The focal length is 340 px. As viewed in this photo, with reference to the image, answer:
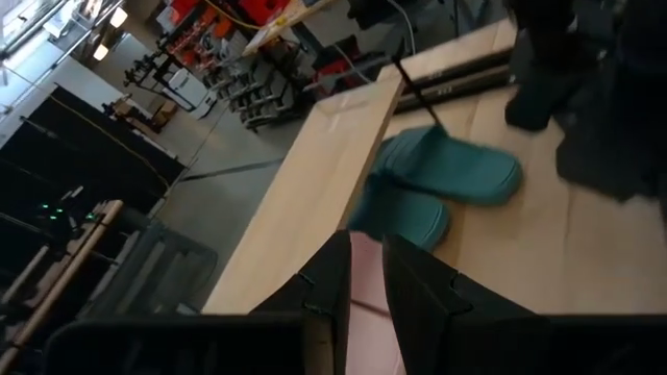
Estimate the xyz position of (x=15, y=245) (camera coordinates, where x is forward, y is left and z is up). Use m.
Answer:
(2.978, 2.862, -0.490)

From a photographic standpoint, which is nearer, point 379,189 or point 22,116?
point 379,189

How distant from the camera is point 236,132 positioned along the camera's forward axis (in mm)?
4057

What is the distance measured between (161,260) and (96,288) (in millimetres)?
486

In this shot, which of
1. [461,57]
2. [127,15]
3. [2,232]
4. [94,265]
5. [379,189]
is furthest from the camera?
[127,15]

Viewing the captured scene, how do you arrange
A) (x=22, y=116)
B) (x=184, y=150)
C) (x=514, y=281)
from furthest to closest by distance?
(x=184, y=150), (x=22, y=116), (x=514, y=281)

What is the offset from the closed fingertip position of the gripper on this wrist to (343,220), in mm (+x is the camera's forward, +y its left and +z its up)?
(280, 1, -15)

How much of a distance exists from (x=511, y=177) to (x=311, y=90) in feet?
9.254

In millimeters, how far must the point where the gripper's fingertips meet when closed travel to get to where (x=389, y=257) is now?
17

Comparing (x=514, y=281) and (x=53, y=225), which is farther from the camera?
(x=53, y=225)

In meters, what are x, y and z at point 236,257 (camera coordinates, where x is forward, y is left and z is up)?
(0.493, 0.146, -0.099)

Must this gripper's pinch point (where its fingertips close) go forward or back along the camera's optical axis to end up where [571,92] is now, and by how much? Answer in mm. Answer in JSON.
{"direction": "forward", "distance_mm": 173}

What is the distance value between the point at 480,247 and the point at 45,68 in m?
5.081

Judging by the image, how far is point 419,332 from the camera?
2.88 inches

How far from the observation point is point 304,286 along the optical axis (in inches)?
2.66

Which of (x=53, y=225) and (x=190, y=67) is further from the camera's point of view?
(x=190, y=67)

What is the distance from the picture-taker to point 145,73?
439.0 cm

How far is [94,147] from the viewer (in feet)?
12.228

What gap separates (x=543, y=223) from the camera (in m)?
0.381

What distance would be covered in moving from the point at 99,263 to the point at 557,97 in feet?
8.885

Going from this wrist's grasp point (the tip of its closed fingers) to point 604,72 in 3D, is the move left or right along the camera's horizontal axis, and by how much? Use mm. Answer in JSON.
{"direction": "right", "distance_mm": 173}

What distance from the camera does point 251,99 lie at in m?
3.126

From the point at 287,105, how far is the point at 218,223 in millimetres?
1195

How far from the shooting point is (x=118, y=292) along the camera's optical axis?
2.252 meters

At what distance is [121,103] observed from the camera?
425.6 cm

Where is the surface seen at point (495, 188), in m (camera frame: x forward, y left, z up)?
(0.416, -0.198, 0.003)

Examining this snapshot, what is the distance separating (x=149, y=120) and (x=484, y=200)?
4.948 metres
